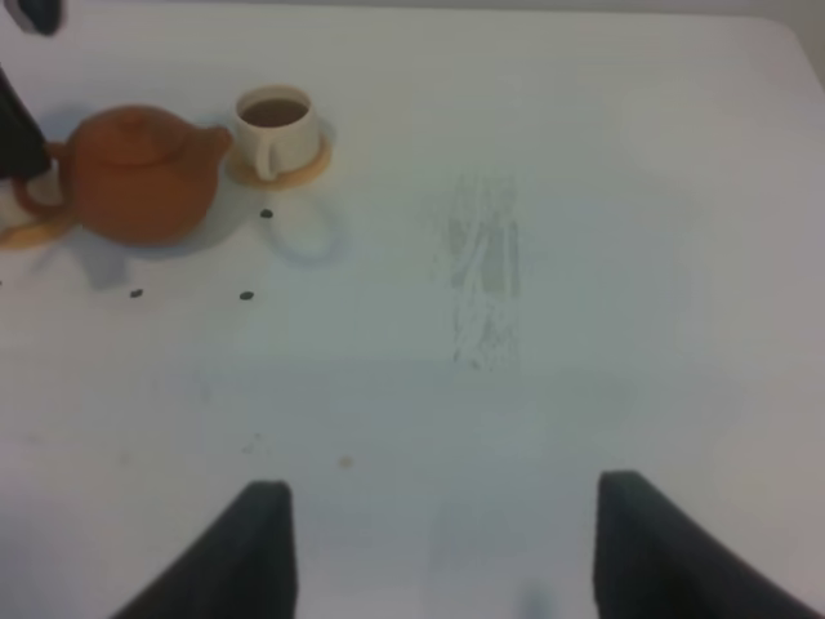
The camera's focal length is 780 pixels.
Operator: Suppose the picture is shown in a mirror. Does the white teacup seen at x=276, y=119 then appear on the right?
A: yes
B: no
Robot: A
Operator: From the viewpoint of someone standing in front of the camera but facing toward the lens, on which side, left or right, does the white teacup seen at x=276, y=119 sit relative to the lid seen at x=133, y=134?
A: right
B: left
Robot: B
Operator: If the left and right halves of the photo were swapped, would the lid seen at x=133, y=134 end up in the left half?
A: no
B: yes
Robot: A
